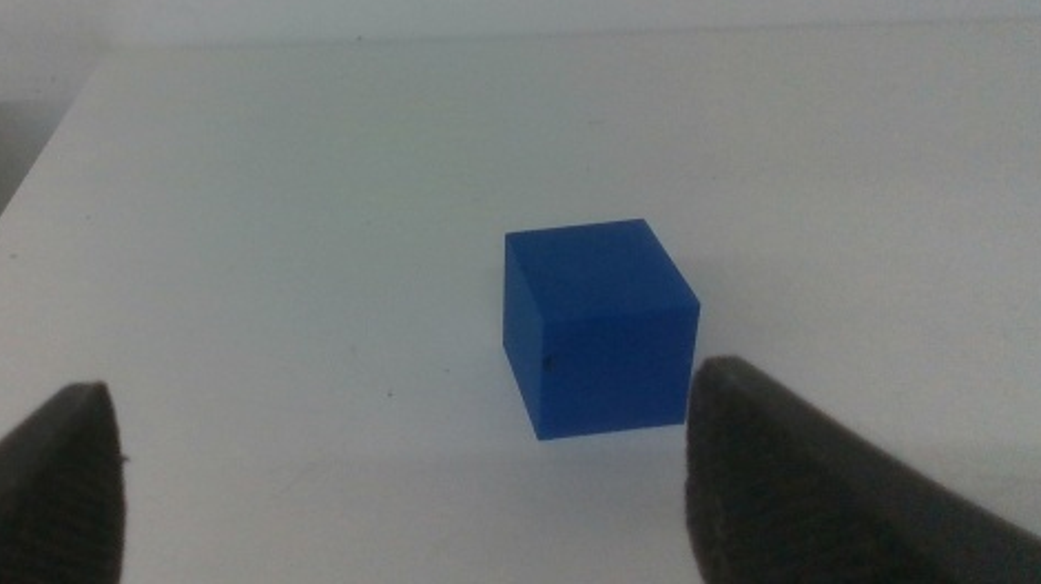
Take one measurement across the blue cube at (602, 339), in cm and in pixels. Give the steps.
True size ≈ 6.8 cm
Edges: (590, 226), (612, 429)
Size in the image = √((612 - 590)² + (429 - 226)²) = 204 px
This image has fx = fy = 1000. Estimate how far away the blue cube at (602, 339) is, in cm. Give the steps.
Distance from the camera = focal length · true size / size in the image = 1000 · 6.8 / 204 = 33.3 cm
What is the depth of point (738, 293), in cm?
39.7
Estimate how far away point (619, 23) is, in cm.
63.4
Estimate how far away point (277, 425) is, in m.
0.347
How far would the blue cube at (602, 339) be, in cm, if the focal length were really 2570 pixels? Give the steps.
Distance from the camera = focal length · true size / size in the image = 2570 · 6.8 / 204 = 85.7 cm
